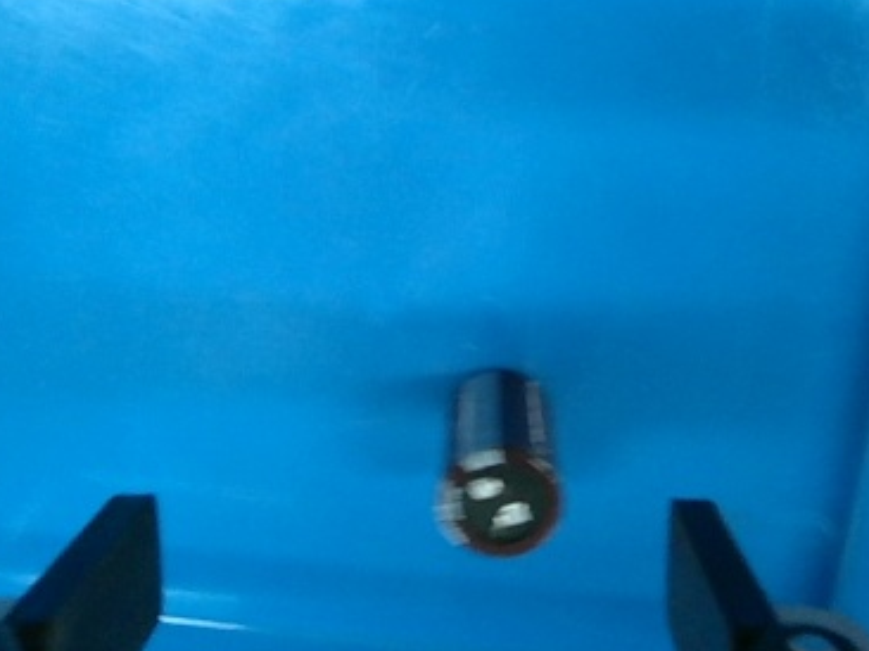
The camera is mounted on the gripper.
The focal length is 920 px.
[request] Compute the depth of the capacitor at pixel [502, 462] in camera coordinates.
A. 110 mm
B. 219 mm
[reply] B
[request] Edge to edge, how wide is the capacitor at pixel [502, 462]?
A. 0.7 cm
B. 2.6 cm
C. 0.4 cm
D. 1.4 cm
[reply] B
